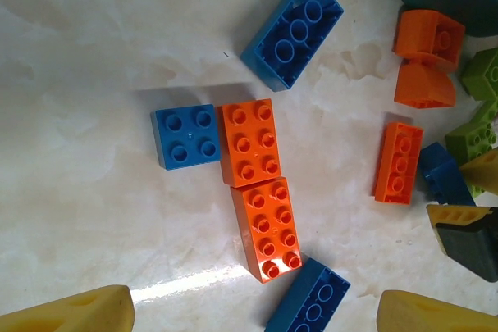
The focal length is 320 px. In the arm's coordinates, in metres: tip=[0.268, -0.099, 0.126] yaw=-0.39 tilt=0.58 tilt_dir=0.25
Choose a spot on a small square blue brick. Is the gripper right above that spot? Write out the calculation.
Small square blue brick: at (187, 136)
Spot straight below the gripper: (167, 222)
Error right in the image ≈ 0.007 m
Error up in the image ≈ 0.051 m
Image right, in the arm's axes = (cos(yaw), sin(yaw)) = (cos(-0.39), sin(-0.39)) = (0.925, -0.380)
Image up, in the arm's axes = (-sin(yaw), cos(yaw)) = (0.380, 0.925)
Move = error right × image right + error up × image up = 0.007 × (0.925, -0.380) + 0.051 × (0.380, 0.925) = (0.026, 0.045) m
Target = tip + move = (0.268, -0.099) + (0.026, 0.045) = (0.294, -0.054) m
Distance to move = √(0.026² + 0.045²) = 0.052 m
Lined up (within 0.02 m)? 0.052 ≥ 0.02, so no
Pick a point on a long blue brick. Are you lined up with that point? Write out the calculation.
Long blue brick: at (294, 34)
Spot straight below the gripper: (167, 222)
Error right in the image ≈ 0.074 m
Error up in the image ≈ 0.114 m
Image right, in the arm's axes = (cos(yaw), sin(yaw)) = (cos(-0.39), sin(-0.39)) = (0.925, -0.380)
Image up, in the arm's axes = (-sin(yaw), cos(yaw)) = (0.380, 0.925)
Move = error right × image right + error up × image up = 0.074 × (0.925, -0.380) + 0.114 × (0.380, 0.925) = (0.112, 0.077) m
Target = tip + move = (0.268, -0.099) + (0.112, 0.077) = (0.380, -0.022) m
Distance to move = √(0.112² + 0.077²) = 0.136 m
Lined up (within 0.02 m)? 0.136 ≥ 0.02, so no
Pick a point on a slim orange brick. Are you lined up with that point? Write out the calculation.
Slim orange brick: at (399, 161)
Spot straight below the gripper: (167, 222)
Error right in the image ≈ 0.185 m
Error up in the image ≈ 0.034 m
Image right, in the arm's axes = (cos(yaw), sin(yaw)) = (cos(-0.39), sin(-0.39)) = (0.925, -0.380)
Image up, in the arm's axes = (-sin(yaw), cos(yaw)) = (0.380, 0.925)
Move = error right × image right + error up × image up = 0.185 × (0.925, -0.380) + 0.034 × (0.380, 0.925) = (0.184, -0.039) m
Target = tip + move = (0.268, -0.099) + (0.184, -0.039) = (0.452, -0.138) m
Distance to move = √(0.184² + (-0.039)²) = 0.188 m
Lined up (within 0.02 m)? 0.188 ≥ 0.02, so no
